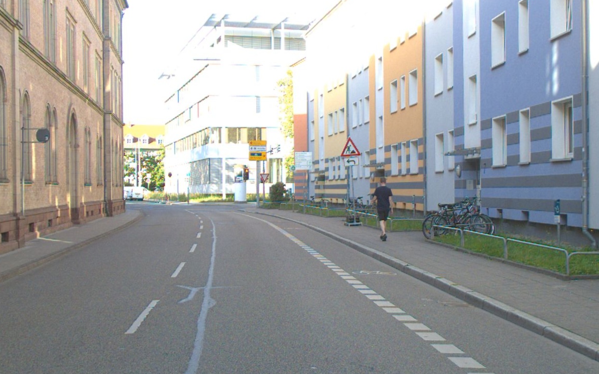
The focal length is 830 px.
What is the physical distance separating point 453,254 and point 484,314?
740 cm

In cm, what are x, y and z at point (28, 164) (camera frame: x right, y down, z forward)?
(-880, -69, 2689)

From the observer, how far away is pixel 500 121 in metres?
24.4

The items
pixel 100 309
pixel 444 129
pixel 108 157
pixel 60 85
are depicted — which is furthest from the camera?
pixel 108 157

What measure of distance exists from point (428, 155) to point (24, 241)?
636 inches

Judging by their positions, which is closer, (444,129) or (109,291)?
(109,291)

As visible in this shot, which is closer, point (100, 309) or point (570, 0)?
point (100, 309)

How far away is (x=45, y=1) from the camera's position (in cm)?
2960

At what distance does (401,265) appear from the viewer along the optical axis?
17.6 metres

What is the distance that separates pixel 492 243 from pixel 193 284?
7.48 metres

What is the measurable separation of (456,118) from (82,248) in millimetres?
13132

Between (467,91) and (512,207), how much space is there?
5755mm

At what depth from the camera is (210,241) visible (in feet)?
81.0

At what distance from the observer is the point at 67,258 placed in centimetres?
2070

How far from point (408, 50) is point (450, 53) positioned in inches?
249

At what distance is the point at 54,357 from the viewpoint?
26.7 feet

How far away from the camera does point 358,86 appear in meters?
46.3

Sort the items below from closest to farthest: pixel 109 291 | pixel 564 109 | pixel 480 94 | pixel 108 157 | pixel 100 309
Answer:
pixel 100 309 → pixel 109 291 → pixel 564 109 → pixel 480 94 → pixel 108 157

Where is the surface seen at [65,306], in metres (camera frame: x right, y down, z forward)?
(-3.39, 1.65, 12.02)

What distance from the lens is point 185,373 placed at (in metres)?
7.21

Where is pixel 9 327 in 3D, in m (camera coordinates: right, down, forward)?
(-3.56, 1.65, 10.19)

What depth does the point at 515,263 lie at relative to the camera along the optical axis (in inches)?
627

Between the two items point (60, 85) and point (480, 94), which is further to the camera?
point (60, 85)
